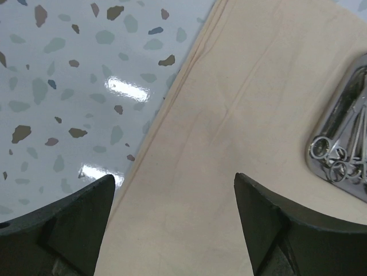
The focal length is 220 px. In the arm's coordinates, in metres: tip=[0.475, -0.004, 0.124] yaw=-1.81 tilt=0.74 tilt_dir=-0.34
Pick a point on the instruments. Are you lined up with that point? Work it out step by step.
Instruments: at (339, 161)
Spot straight below the gripper: (169, 150)
Error right in the image ≈ 0.210 m
Error up in the image ≈ -0.014 m
Image right, in the arm's axes = (cos(yaw), sin(yaw)) = (cos(-1.81), sin(-1.81)) = (-0.237, -0.972)
Image up, in the arm's axes = (-sin(yaw), cos(yaw)) = (0.972, -0.237)
Move = error right × image right + error up × image up = 0.210 × (-0.237, -0.972) + (-0.014) × (0.972, -0.237) = (-0.063, -0.201) m
Goal = tip + move = (0.475, -0.004) + (-0.063, -0.201) = (0.412, -0.205) m
Distance to move = √((-0.063)² + (-0.201)²) = 0.211 m
Lined up (within 0.02 m)? 0.211 ≥ 0.02, so no
